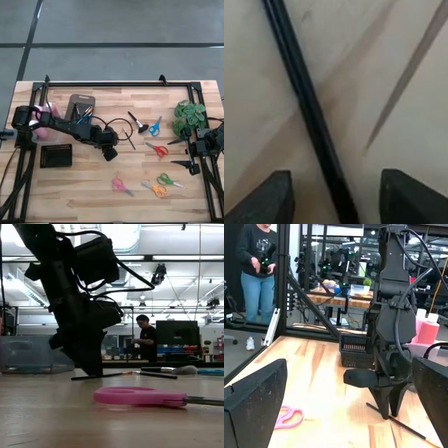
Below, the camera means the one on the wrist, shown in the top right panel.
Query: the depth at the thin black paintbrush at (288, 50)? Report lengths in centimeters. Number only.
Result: 10.1
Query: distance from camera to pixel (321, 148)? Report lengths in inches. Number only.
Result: 4.0
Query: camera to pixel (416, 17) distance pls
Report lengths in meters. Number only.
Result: 0.107
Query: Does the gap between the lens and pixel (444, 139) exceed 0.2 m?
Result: no
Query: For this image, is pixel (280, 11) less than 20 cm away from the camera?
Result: yes
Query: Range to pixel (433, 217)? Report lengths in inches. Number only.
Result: 3.2
